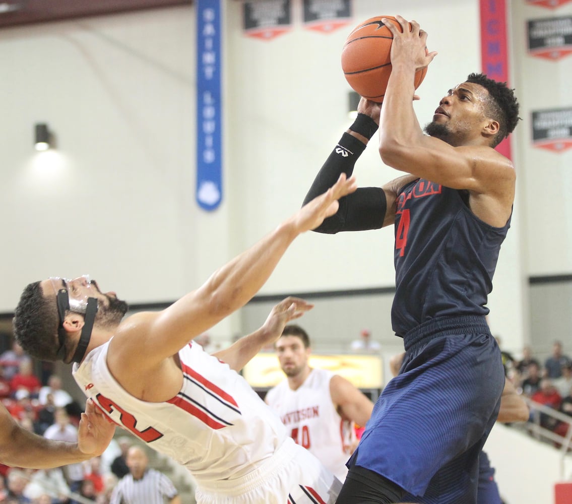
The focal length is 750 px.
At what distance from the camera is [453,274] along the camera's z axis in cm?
299

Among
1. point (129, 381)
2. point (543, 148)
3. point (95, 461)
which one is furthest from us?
point (543, 148)

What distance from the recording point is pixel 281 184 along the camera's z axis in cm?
1561

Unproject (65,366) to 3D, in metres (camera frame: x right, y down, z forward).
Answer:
(-4.76, 2.47, 16.14)

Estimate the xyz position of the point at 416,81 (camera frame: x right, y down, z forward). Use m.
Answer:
(0.58, -0.76, 3.32)

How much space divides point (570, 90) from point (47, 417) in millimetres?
11559

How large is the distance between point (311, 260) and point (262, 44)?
486 cm

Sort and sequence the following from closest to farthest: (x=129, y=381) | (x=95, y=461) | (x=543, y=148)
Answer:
(x=129, y=381), (x=95, y=461), (x=543, y=148)

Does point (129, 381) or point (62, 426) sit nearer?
point (129, 381)

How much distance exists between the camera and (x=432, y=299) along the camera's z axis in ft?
9.77

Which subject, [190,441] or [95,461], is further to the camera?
[95,461]

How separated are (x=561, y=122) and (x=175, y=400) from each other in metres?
13.8

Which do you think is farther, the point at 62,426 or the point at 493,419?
the point at 62,426

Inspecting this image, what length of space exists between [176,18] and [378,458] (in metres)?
15.2

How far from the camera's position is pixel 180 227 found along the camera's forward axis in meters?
15.9

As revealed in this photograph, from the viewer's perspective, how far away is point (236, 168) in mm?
15906

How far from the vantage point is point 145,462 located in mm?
8680

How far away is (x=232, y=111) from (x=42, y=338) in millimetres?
13504

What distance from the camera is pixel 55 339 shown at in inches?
116

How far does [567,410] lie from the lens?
11.3 meters

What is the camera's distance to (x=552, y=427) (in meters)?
11.2

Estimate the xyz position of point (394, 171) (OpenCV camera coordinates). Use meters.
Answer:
(1.90, -1.40, 13.05)

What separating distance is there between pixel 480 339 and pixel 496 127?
0.95 metres
